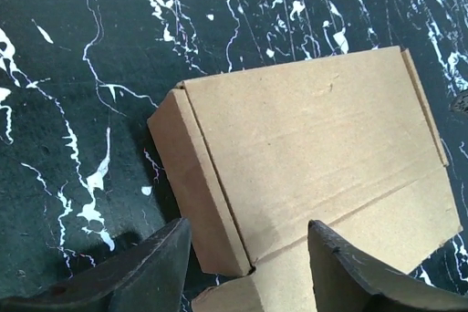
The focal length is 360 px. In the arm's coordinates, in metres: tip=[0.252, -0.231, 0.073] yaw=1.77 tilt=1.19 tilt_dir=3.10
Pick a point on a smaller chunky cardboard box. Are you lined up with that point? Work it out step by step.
Smaller chunky cardboard box: pixel (269, 150)
Going straight down, the gripper lands at: (232, 232)
Error right in the picture: about 0.018 m
Error up in the picture: about 0.041 m
Picture right, in the arm's axes = (cos(yaw), sin(yaw)) = (cos(1.77), sin(1.77)) = (-0.198, 0.980)
Picture up, in the arm's axes = (-sin(yaw), cos(yaw)) = (-0.980, -0.198)
Move = error right * picture right + error up * picture up = 0.018 * (-0.198, 0.980) + 0.041 * (-0.980, -0.198) = (-0.044, 0.010) m
Target = tip + move = (0.252, -0.231) + (-0.044, 0.010) = (0.208, -0.221) m
Length of the move = sqrt((-0.044)^2 + 0.010^2) = 0.045 m
Lined up (within 0.02 m)? 0.045 >= 0.02, so no
